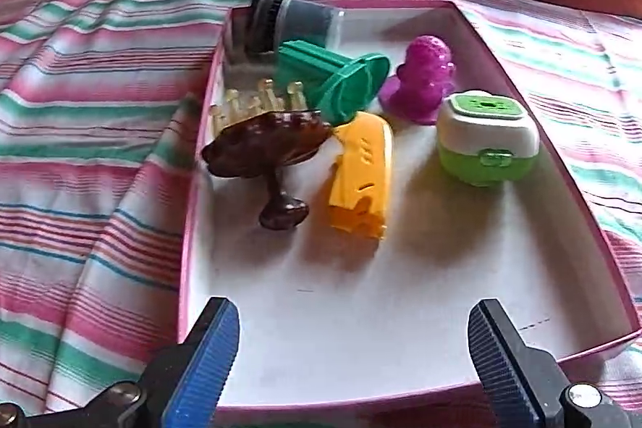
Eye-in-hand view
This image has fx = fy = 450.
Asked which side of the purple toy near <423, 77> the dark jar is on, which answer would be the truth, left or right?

Left.

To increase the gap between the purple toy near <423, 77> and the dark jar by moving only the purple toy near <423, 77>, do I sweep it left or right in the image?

Right.

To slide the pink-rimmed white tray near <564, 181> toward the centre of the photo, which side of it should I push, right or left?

Right.

